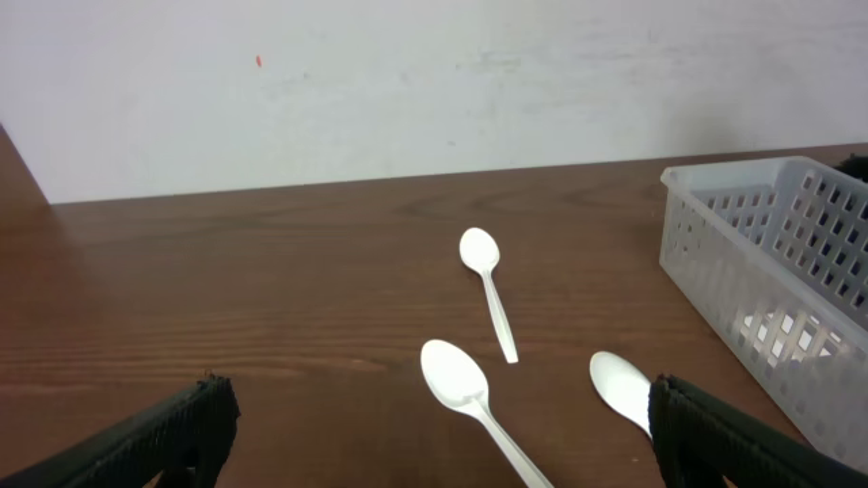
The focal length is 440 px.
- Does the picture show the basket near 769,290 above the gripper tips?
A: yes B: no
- A
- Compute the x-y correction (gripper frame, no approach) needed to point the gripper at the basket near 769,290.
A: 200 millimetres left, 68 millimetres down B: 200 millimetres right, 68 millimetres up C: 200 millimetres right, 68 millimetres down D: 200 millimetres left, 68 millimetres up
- C
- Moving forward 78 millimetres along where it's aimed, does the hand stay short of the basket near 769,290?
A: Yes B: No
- A
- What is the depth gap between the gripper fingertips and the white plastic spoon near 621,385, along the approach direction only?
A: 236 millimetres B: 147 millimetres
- B
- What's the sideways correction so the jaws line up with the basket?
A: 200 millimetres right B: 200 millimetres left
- A
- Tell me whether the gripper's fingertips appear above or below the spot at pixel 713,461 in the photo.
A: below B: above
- B
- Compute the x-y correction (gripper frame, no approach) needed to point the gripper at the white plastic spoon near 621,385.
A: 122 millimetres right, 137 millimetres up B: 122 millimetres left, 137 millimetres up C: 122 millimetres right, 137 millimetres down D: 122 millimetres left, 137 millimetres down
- C
